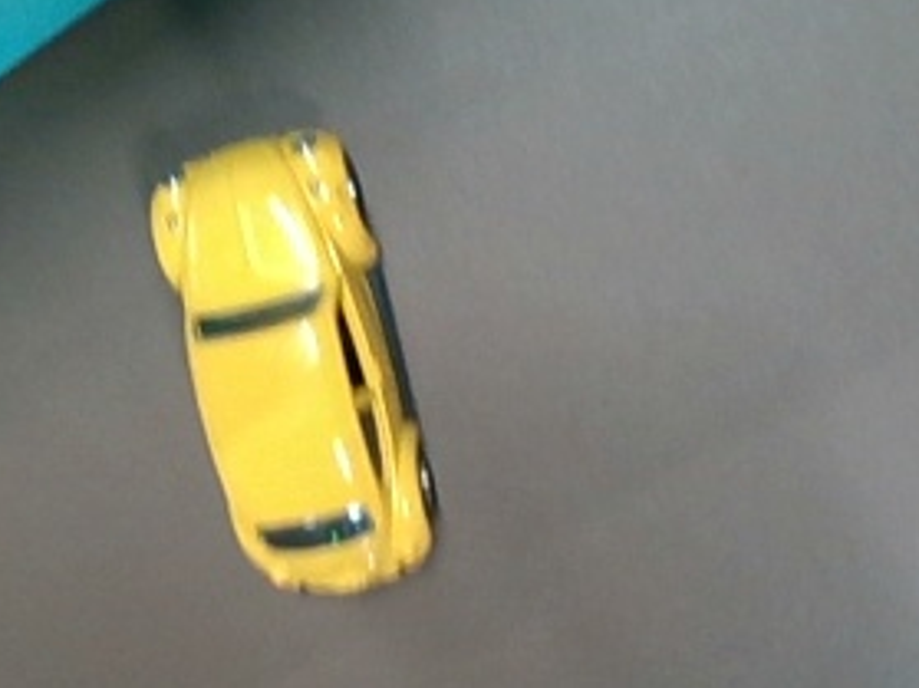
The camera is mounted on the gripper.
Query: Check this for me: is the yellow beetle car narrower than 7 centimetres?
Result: yes
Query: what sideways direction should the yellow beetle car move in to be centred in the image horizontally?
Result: right
